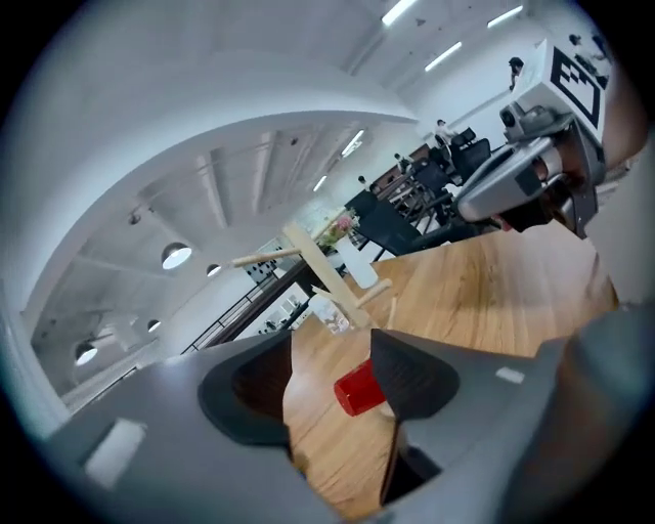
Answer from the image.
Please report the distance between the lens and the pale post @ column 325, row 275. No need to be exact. about 7 in
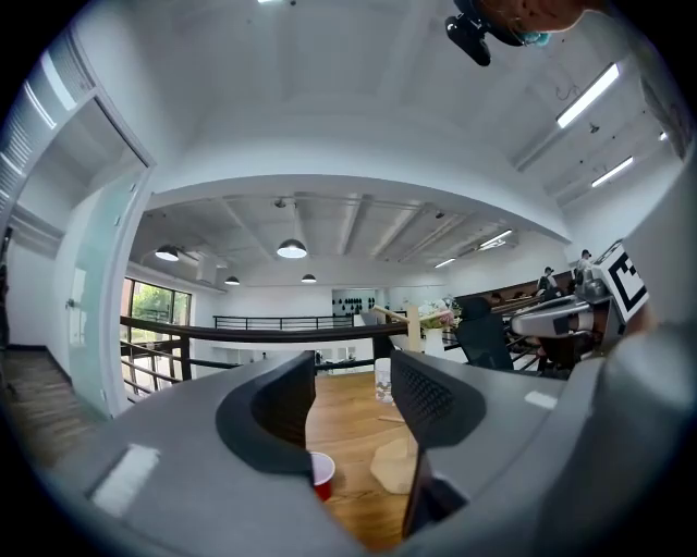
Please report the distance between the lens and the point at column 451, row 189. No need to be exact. about 55 in
